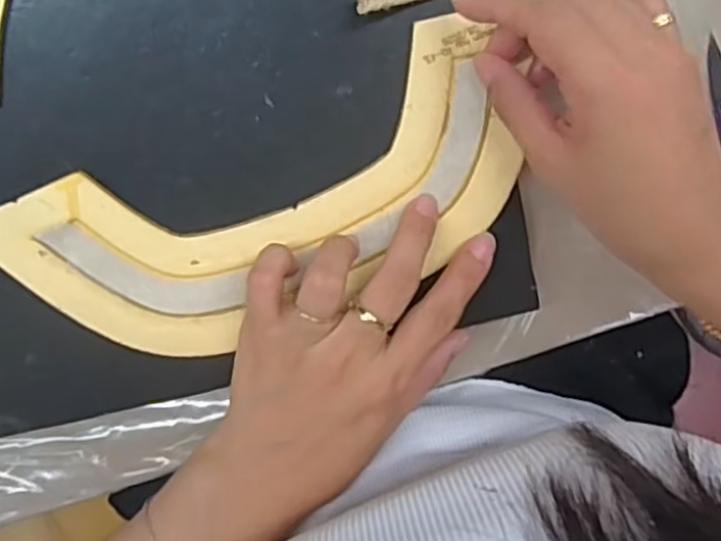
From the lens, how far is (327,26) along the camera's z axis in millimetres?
298

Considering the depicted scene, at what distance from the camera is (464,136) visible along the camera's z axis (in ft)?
1.049

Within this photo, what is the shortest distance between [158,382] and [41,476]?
96 mm

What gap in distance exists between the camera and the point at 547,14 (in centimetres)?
24.7

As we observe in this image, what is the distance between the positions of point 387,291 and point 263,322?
0.056 meters

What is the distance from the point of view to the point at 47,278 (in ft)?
1.040

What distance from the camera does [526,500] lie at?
0.241m

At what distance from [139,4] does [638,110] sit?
212 millimetres

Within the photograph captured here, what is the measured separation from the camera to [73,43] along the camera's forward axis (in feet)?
0.952

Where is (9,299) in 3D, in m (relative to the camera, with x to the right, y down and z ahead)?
(-0.170, 0.013, 0.323)

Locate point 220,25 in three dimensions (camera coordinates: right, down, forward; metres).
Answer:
(-0.065, -0.113, 0.294)

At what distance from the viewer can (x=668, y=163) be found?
10.16 inches

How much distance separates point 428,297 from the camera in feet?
1.043

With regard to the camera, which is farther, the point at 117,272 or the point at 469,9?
the point at 117,272

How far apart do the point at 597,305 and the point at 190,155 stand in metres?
0.240

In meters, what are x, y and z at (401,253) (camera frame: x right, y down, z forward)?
(0.016, -0.010, 0.302)

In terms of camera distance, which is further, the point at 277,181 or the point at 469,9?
the point at 277,181

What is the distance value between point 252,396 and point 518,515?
4.91 inches

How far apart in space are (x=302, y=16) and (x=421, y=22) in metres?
0.054

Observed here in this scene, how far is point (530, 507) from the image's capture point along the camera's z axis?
23.8 cm
